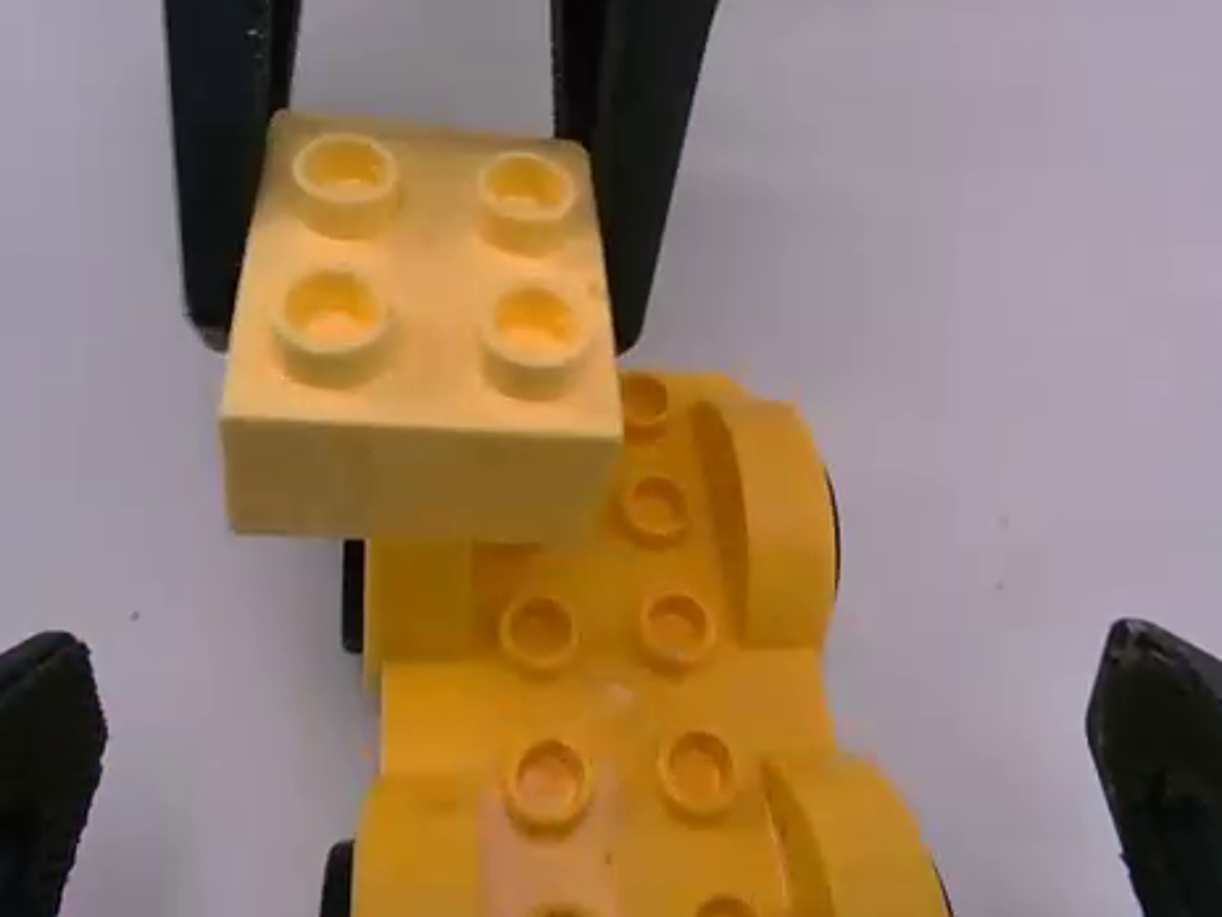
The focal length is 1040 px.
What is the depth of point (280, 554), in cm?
14.4
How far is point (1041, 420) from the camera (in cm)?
17.7
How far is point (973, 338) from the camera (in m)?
0.188
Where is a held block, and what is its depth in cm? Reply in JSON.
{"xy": [420, 335], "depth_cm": 8.7}
